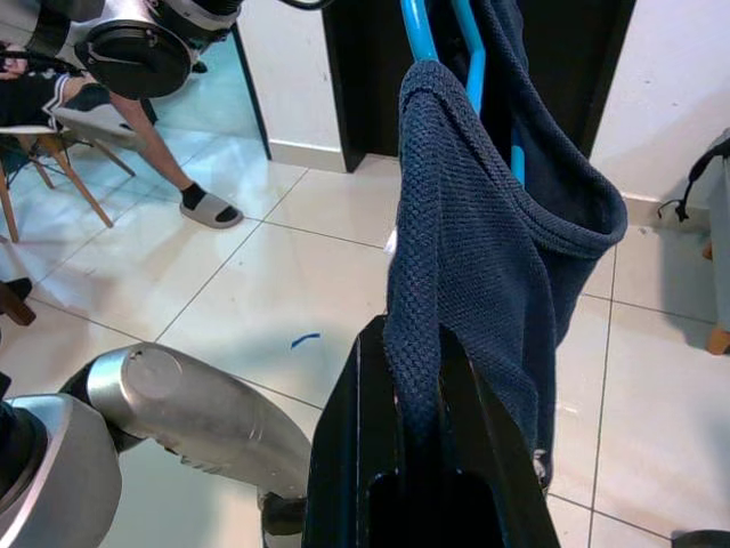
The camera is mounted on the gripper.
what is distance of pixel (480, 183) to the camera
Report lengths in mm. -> 104 mm, roughly.
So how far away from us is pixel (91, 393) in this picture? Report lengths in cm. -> Pixel (91, 393) sits about 38 cm away.
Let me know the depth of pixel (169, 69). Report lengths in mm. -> About 333 mm.
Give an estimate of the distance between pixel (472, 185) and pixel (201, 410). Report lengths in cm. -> Close to 40 cm.
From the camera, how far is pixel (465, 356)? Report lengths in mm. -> Roughly 78 mm from the viewpoint.
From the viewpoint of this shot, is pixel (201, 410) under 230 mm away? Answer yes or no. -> no
